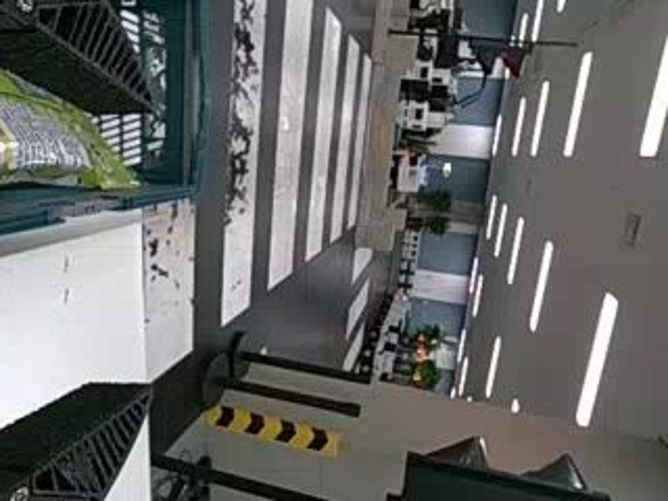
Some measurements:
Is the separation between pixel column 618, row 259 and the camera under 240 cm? No.
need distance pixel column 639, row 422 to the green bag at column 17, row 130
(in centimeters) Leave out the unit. 380
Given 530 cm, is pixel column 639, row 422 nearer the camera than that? Yes.
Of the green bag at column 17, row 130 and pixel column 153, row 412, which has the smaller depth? green bag at column 17, row 130
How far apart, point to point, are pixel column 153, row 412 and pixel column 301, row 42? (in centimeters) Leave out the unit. 264
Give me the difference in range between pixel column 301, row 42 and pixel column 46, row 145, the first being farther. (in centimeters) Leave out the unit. 296
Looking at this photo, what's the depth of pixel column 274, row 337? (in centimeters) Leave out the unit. 366
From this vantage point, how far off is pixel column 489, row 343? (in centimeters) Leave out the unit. 924
